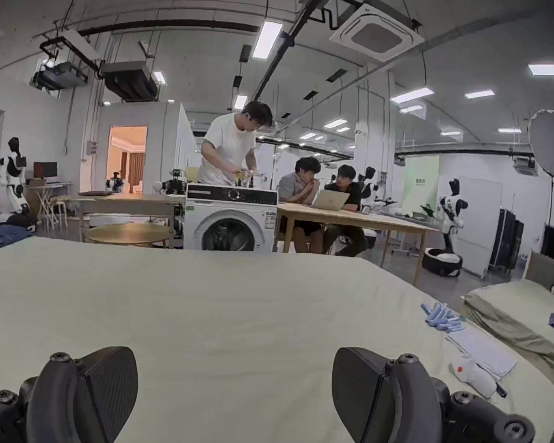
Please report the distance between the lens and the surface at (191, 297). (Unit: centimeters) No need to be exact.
About 51 cm
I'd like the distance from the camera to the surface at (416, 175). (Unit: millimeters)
About 4595 mm
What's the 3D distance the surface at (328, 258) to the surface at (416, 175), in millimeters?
About 4735 mm
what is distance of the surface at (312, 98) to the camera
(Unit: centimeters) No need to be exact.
About 877 cm
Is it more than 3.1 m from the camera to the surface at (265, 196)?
No
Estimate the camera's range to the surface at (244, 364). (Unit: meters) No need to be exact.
About 0.32 m
